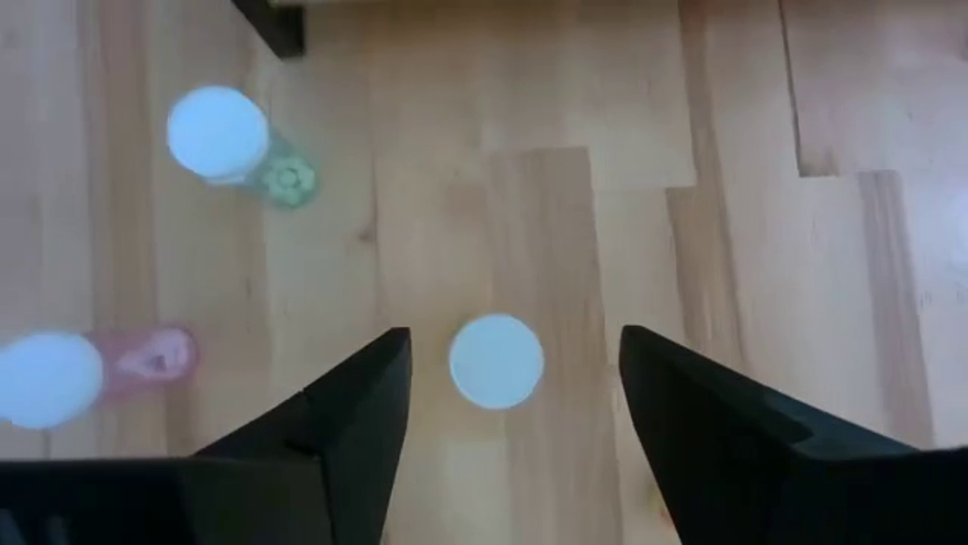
To bring the white-capped bottle at pixel (498, 362) to the greenish bottle at pixel (218, 133), should the robot move it toward the left or the right side of the image?
A) right
B) left
B)

Looking at the frame, which way is the greenish bottle at pixel (218, 133) from the white-capped bottle at pixel (498, 362), up or down?
A) up
B) down
A)

